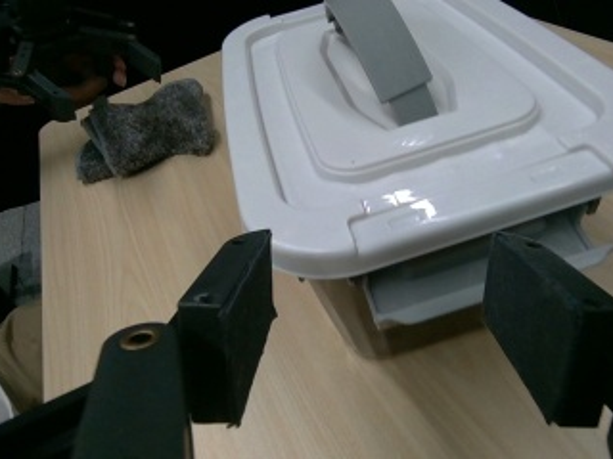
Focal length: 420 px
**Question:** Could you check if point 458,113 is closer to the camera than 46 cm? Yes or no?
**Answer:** yes

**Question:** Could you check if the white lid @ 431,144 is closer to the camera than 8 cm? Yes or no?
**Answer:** no

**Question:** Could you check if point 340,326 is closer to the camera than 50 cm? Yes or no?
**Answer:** yes

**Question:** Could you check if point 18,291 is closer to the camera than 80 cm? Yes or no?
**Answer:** no

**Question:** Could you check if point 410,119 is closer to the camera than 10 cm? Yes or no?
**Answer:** no

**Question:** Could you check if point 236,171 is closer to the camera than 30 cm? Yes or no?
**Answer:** yes

